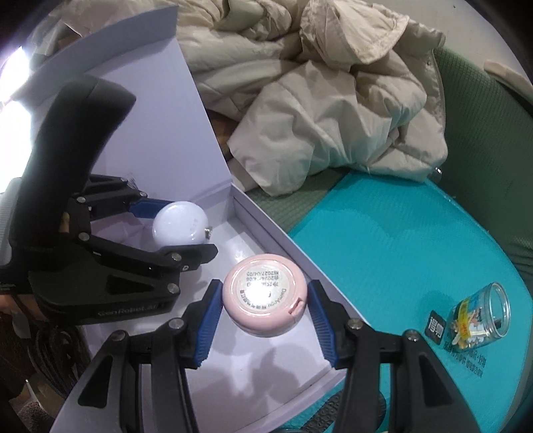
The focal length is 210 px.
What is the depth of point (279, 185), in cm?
27.2
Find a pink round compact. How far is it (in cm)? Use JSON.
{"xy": [263, 295], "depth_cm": 9.2}
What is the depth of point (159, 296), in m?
0.09
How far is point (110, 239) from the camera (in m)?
0.17
